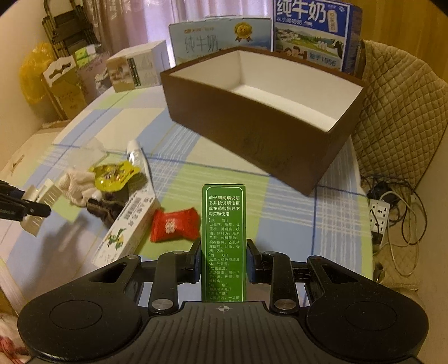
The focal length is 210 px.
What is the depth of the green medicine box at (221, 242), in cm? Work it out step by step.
True size ~ 2.7 cm
Opposite edges: (201, 243), (246, 242)
Size in the image = sqrt((246 - 201)**2 + (243 - 242)**2) = 45 px
Depth = focal length * true size / size in the image = 210 * 2.7 / 45 = 12.6 cm
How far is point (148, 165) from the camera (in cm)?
35.9
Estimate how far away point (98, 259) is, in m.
0.221
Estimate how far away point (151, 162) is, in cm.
36.5
